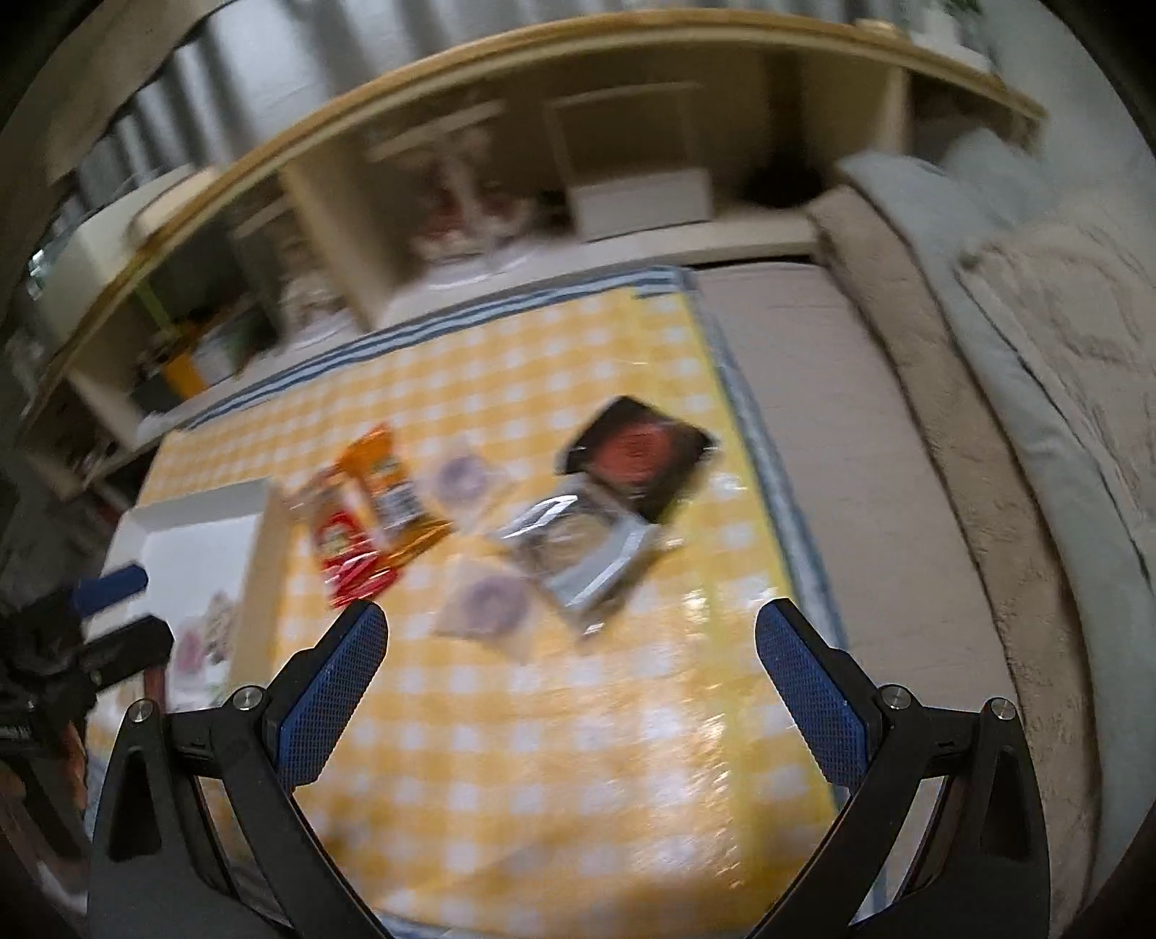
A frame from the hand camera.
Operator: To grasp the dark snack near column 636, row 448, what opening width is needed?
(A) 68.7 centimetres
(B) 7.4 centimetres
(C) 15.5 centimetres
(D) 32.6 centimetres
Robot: B
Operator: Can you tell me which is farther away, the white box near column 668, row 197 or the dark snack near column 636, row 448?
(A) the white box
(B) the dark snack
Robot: A
